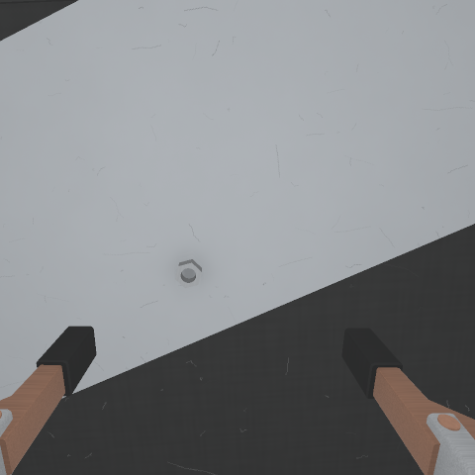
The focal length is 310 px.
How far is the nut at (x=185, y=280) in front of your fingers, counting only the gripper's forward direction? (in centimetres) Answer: 12.6 cm.
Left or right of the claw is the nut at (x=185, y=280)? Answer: Left.
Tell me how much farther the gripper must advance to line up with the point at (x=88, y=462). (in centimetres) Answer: 12.4 cm.
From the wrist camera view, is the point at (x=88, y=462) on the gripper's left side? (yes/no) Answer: Yes.
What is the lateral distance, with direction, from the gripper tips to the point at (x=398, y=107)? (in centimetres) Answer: Right by 13.4 cm.
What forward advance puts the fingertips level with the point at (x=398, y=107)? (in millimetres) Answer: 142 mm.
